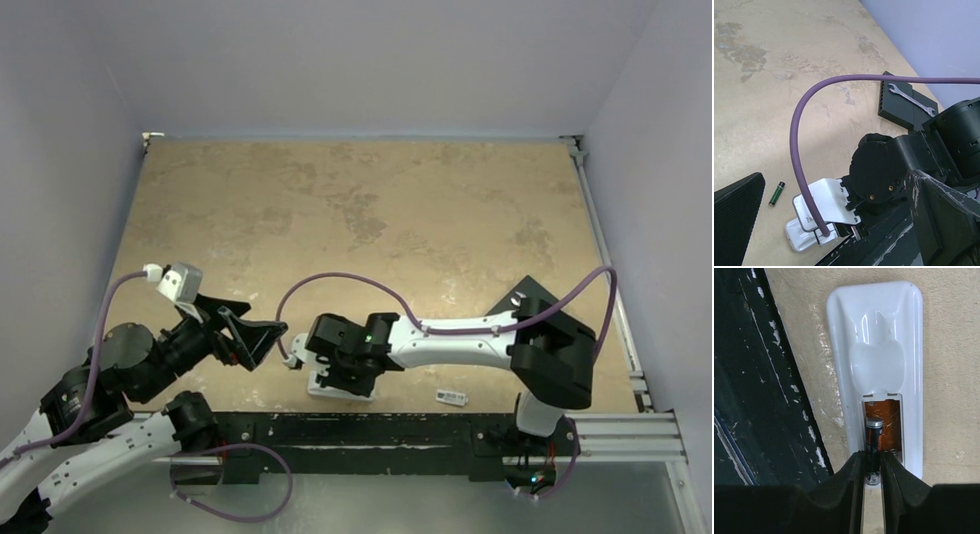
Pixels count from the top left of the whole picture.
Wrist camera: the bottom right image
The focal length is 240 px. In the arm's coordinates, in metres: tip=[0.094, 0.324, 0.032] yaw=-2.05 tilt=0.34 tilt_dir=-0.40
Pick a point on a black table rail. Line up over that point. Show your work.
Black table rail: pixel (720, 379)
Where the gripper would land: (873, 446)
Error right in the picture ≈ -0.099 m
Error up in the picture ≈ 0.034 m
Picture right, in the arm's axes = (cos(yaw), sin(yaw)) = (cos(-2.05), sin(-2.05)) = (-0.461, -0.887)
Picture up, in the arm's axes = (-sin(yaw), cos(yaw)) = (0.887, -0.461)
Move = error right × picture right + error up × picture up = -0.099 × (-0.461, -0.887) + 0.034 × (0.887, -0.461) = (0.076, 0.072) m
Goal = tip + move = (0.094, 0.324) + (0.076, 0.072) = (0.170, 0.396) m
Length of the move = √(0.076² + 0.072²) = 0.105 m
Lined up before the move (within 0.02 m)? 0.105 ≥ 0.02, so no
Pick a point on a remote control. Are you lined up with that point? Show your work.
Remote control: pixel (875, 340)
Where the gripper would land: (873, 446)
Error right in the picture ≈ 0.001 m
Error up in the picture ≈ 0.064 m
Picture right, in the arm's axes = (cos(yaw), sin(yaw)) = (cos(-2.05), sin(-2.05)) = (-0.461, -0.887)
Picture up, in the arm's axes = (-sin(yaw), cos(yaw)) = (0.887, -0.461)
Move = error right × picture right + error up × picture up = 0.001 × (-0.461, -0.887) + 0.064 × (0.887, -0.461) = (0.056, -0.030) m
Goal = tip + move = (0.094, 0.324) + (0.056, -0.030) = (0.150, 0.294) m
Length of the move = √(0.056² + (-0.030)²) = 0.064 m
Lined up (within 0.02 m)? 0.064 ≥ 0.02, so no
